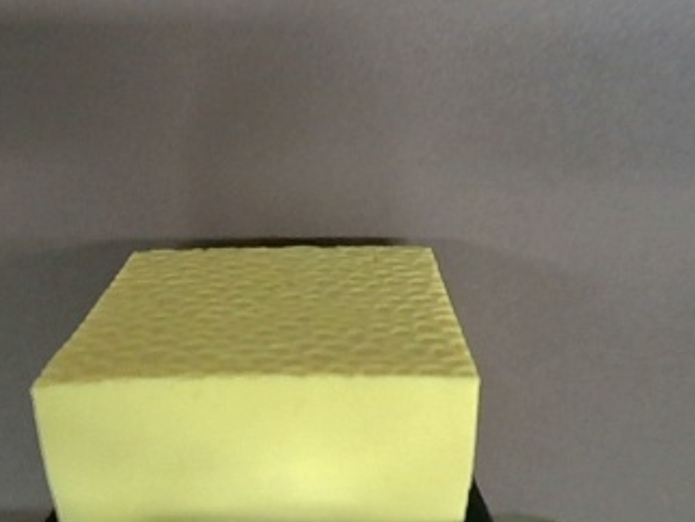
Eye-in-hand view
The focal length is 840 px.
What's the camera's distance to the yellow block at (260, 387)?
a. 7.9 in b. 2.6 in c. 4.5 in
c.

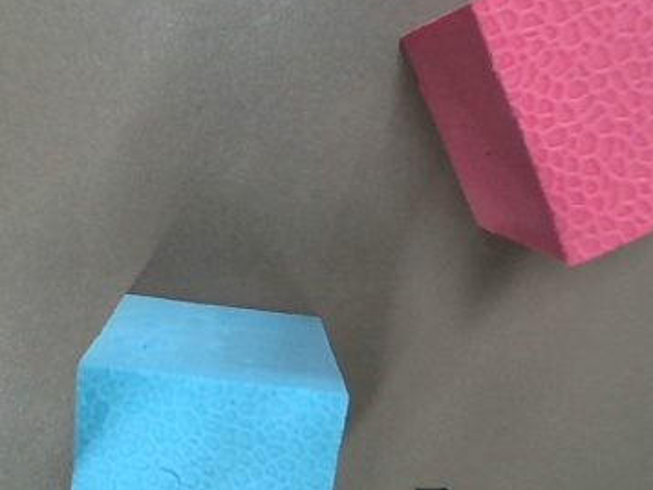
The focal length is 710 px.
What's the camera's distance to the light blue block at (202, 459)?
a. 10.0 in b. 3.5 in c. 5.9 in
c.

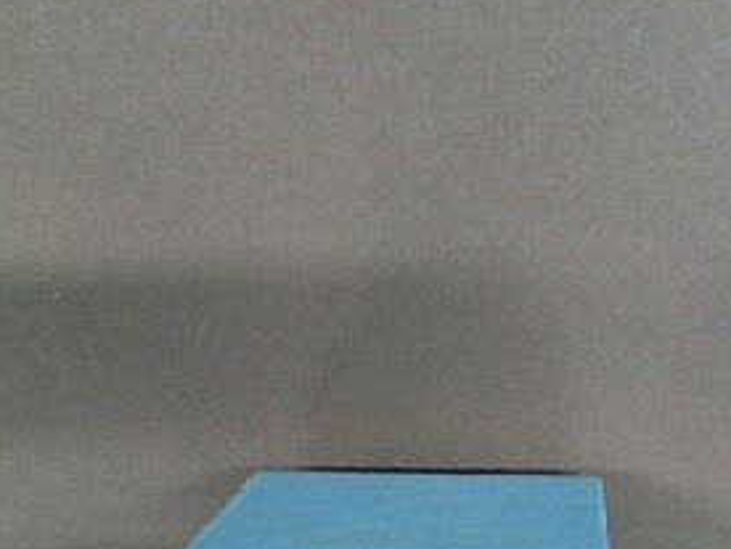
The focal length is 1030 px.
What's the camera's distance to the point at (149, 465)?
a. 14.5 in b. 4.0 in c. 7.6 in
c.

